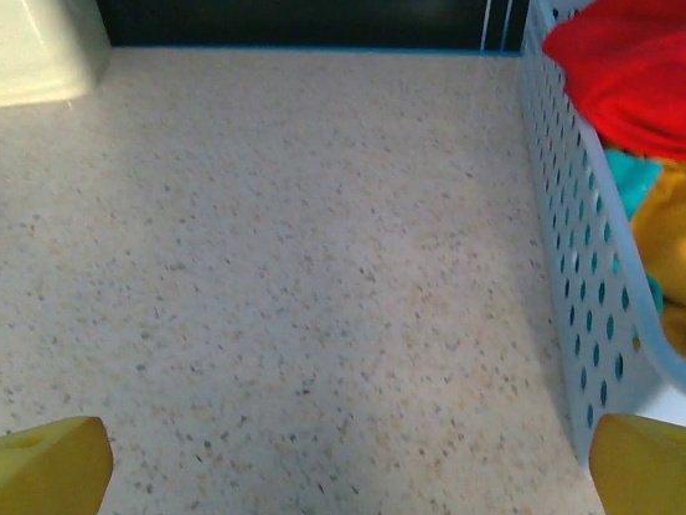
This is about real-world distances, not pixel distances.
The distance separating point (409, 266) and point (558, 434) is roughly 10.3 cm.
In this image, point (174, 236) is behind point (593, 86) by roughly 9.7 cm.
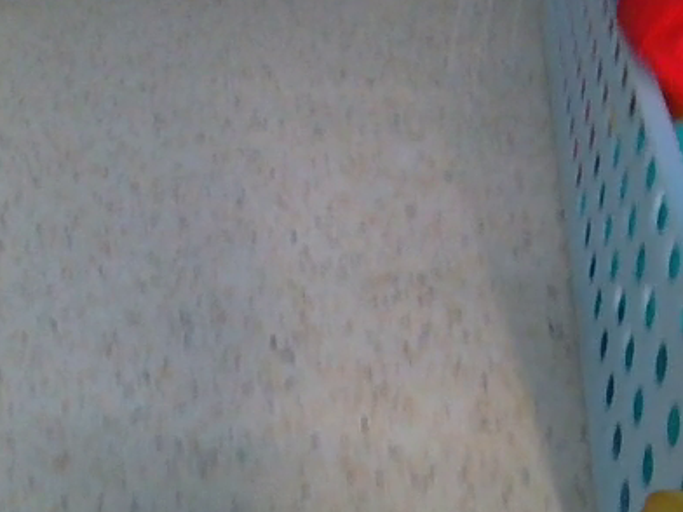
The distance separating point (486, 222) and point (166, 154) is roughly 13.0 cm.
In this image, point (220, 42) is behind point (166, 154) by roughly 6.9 cm.
